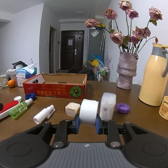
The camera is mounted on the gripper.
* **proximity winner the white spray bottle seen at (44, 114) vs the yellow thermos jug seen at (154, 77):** The white spray bottle.
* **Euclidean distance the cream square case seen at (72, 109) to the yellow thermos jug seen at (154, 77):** 15.5 inches.
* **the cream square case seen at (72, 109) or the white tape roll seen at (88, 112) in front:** The white tape roll.
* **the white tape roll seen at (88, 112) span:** 1.5 inches.
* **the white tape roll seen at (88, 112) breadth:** 0.9 inches.
